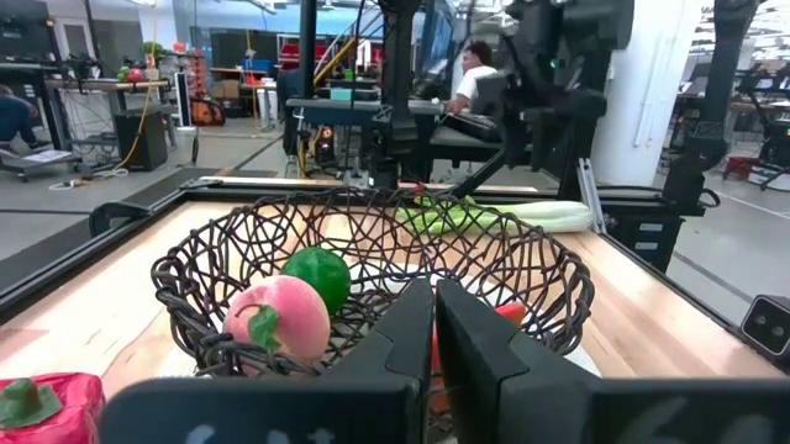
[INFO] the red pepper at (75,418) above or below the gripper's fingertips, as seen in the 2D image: Below.
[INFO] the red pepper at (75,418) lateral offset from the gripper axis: 18.3 centimetres to the left.
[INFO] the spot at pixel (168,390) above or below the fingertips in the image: Below.
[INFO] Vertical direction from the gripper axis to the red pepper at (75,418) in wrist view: Down.
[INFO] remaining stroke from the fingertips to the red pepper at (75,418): 6.6 centimetres.
